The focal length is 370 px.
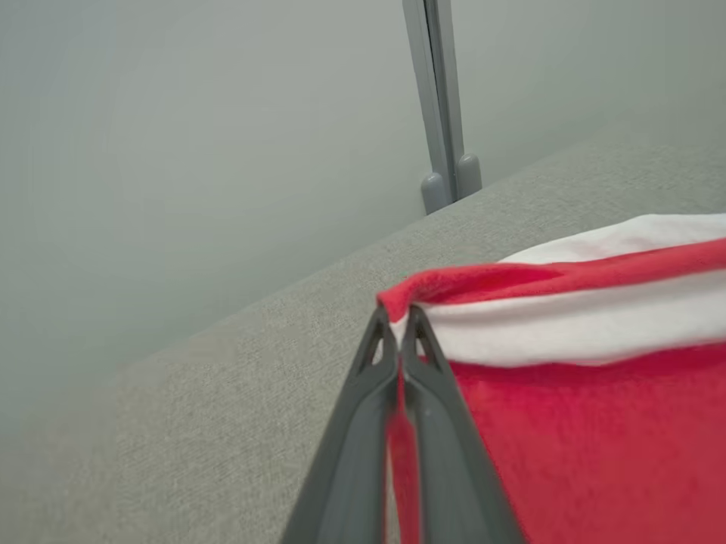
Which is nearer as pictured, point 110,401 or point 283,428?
point 283,428

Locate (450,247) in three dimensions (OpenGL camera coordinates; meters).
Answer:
(0.063, 0.018, -0.261)

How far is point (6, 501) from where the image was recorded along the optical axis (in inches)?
8.45

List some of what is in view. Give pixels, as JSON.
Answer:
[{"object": "grey metal post", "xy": [445, 114]}]

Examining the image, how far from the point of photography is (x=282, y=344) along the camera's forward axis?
0.786ft

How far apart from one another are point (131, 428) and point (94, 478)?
0.099 feet

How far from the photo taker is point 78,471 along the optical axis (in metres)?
0.214

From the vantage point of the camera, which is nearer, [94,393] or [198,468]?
[198,468]

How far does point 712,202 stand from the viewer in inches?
8.47

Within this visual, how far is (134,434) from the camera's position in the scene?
0.221m

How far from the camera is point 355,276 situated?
0.896 feet

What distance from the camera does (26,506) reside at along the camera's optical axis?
20.6 cm

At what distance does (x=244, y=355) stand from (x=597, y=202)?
0.264 metres

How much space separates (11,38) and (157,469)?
37.6cm

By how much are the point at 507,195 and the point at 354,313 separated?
160mm

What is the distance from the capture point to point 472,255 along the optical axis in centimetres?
24.6

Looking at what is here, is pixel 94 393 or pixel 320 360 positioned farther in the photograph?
pixel 94 393

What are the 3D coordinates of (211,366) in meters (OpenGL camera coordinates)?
(-0.096, -0.061, -0.246)
